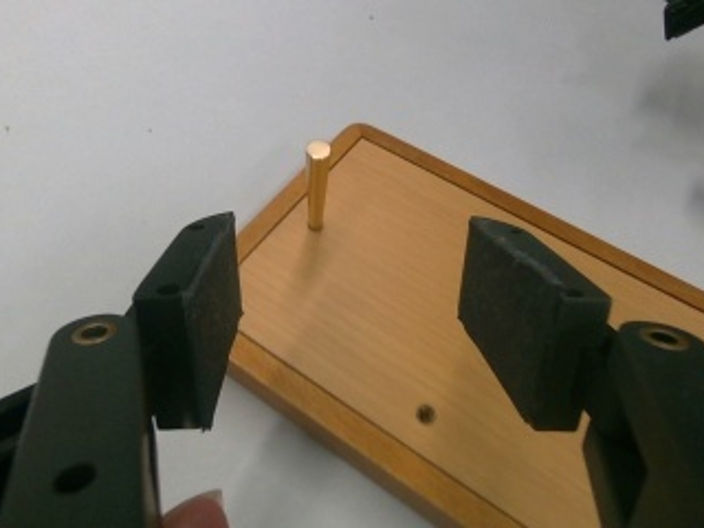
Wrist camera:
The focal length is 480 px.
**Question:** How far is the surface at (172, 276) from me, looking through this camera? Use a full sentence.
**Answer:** Along the camera's viewing axis, the surface at (172, 276) is 3.2 inches out.

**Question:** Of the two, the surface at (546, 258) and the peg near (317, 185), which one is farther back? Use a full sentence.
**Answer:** Comparing how far the surface at (546, 258) and the peg near (317, 185) are from the camera, the farther is the peg near (317, 185).

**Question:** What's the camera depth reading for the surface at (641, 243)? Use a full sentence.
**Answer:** The photo places the surface at (641, 243) at a depth of 8.8 inches.

